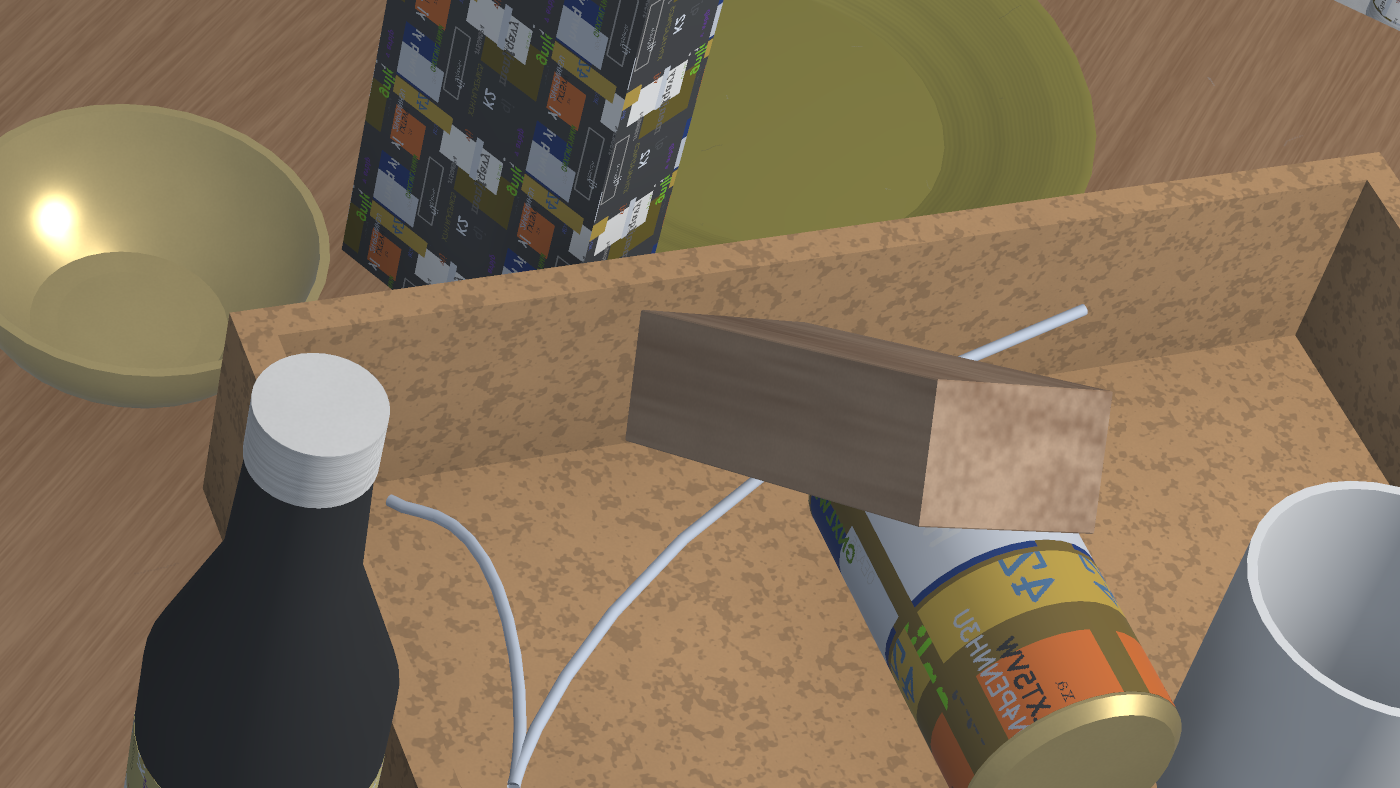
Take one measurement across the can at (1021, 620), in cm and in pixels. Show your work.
True size ~ 6.5 cm
Edge pixels: (897, 683), (1103, 579)
Size in pixels = sqrt((1103 - 897)**2 + (683 - 579)**2) = 231 px
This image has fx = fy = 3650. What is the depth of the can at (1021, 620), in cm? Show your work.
Distance = focal length * true size / size in pixels = 3650 * 6.5 / 231 = 102.7 cm
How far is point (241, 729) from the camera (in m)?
0.826
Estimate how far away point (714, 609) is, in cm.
107.0
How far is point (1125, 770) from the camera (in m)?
1.013
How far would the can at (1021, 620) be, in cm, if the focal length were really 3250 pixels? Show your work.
Distance = focal length * true size / size in pixels = 3250 * 6.5 / 231 = 91.5 cm
